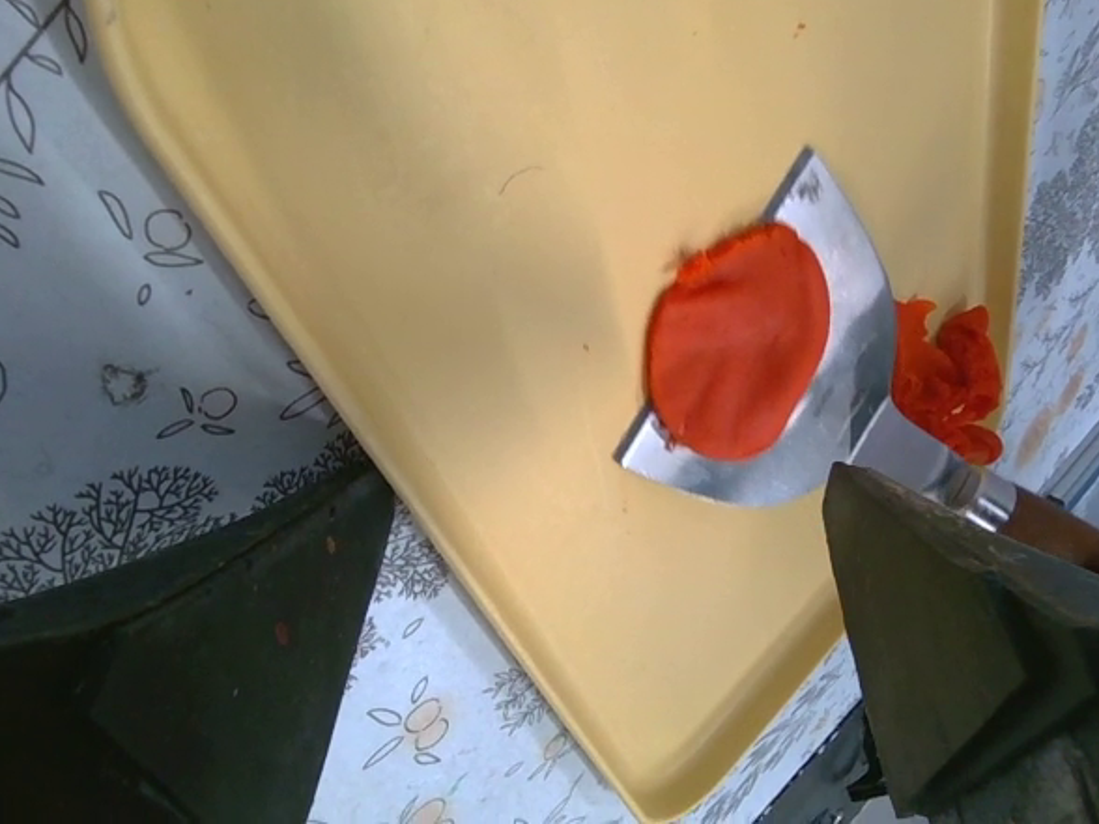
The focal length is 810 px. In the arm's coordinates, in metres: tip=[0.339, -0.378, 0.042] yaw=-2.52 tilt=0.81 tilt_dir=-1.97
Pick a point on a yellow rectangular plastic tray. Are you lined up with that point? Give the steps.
Yellow rectangular plastic tray: at (458, 114)
Where the gripper would land if lowered vertically: (511, 428)
Offset right in the picture: about -0.008 m
Offset up in the picture: about 0.065 m
Picture right, in the arm's axes = (cos(yaw), sin(yaw)) = (cos(-2.52), sin(-2.52)) = (-0.813, -0.582)
Picture up, in the arm's axes = (-sin(yaw), cos(yaw)) = (0.582, -0.813)
Move = offset right * picture right + offset up * picture up = -0.008 * (-0.813, -0.582) + 0.065 * (0.582, -0.813) = (0.044, -0.048) m
Goal = tip + move = (0.339, -0.378) + (0.044, -0.048) = (0.383, -0.426) m
Distance to move = sqrt(0.044^2 + (-0.048)^2) = 0.065 m
Lined up (within 0.02 m)? 0.065 >= 0.02, so no
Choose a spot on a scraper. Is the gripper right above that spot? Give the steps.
Scraper: at (851, 430)
Where the gripper would land if lowered vertically: (511, 428)
Offset right in the picture: about 0.116 m
Offset up in the picture: about -0.041 m
Picture right, in the arm's axes = (cos(yaw), sin(yaw)) = (cos(-2.52), sin(-2.52)) = (-0.813, -0.582)
Picture up, in the arm's axes = (-sin(yaw), cos(yaw)) = (0.582, -0.813)
Move = offset right * picture right + offset up * picture up = 0.116 * (-0.813, -0.582) + (-0.041) * (0.582, -0.813) = (-0.118, -0.034) m
Goal = tip + move = (0.339, -0.378) + (-0.118, -0.034) = (0.221, -0.412) m
Distance to move = sqrt((-0.118)^2 + (-0.034)^2) = 0.123 m
Lined up (within 0.02 m)? 0.123 >= 0.02, so no
